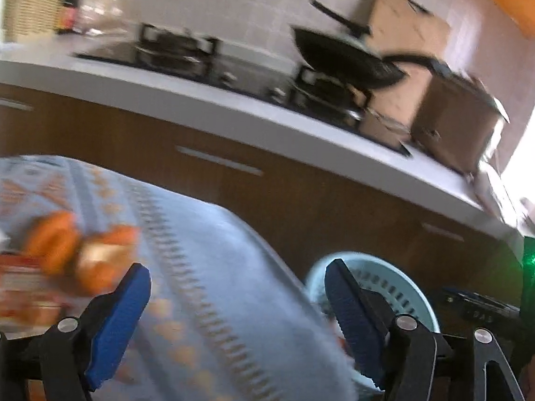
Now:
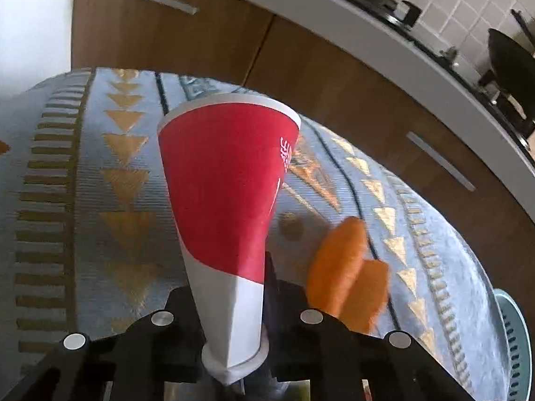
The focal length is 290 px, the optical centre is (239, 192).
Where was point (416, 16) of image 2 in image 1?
[214, 47]
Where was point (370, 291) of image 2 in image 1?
[53, 241]
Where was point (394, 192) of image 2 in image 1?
[127, 192]
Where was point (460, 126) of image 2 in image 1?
[214, 126]
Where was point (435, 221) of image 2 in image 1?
[175, 205]
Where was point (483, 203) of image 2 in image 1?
[282, 181]
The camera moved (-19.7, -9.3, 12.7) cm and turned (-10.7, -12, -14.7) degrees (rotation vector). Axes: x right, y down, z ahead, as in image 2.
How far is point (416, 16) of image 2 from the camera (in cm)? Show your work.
Same point in image 1: (214, 47)
Lens distortion: too large to triangulate
Estimated depth ≈ 44.6 cm
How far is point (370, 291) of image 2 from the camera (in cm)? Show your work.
Same point in image 1: (53, 241)
Lens distortion: too large to triangulate
Estimated depth ≈ 13.8 cm
